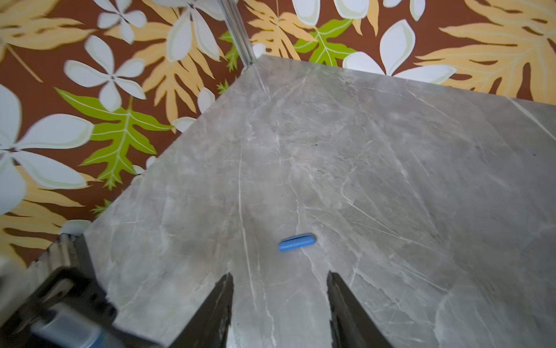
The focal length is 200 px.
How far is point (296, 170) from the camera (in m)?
0.39
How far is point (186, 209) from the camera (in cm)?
42.4
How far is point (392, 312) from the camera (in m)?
0.24
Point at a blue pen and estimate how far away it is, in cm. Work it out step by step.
Location: (296, 242)
Endpoints: (279, 246), (314, 237)
Size in the image = sqrt((314 - 279)^2 + (246 - 237)^2) = 36 px
True size ≈ 5.8 cm
Distance from the camera = focal length * true size / size in the image = 200 * 5.8 / 36 = 32.2 cm
